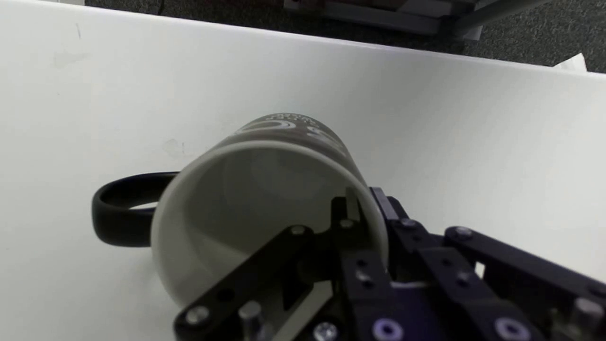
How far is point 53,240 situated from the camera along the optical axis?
0.288m

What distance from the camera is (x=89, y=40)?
0.805ft

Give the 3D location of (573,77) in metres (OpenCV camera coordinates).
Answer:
(0.199, -0.067, 0.235)

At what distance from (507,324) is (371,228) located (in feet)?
0.198

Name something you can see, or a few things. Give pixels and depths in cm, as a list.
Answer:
- black cup (265, 204): 20.6 cm

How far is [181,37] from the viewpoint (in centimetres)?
24.2

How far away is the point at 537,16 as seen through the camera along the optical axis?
1028mm

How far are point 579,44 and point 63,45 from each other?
1379mm

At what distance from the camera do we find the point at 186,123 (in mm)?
256

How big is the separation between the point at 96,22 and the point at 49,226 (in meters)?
0.179

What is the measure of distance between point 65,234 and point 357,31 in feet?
3.302

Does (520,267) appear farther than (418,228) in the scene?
No

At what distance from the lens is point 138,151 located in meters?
0.264

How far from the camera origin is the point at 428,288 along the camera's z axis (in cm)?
9.1

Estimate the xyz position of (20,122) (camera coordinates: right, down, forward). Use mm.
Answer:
(-226, -38, 264)

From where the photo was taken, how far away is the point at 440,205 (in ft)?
0.858

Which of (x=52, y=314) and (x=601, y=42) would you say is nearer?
(x=52, y=314)

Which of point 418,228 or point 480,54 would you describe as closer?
point 418,228
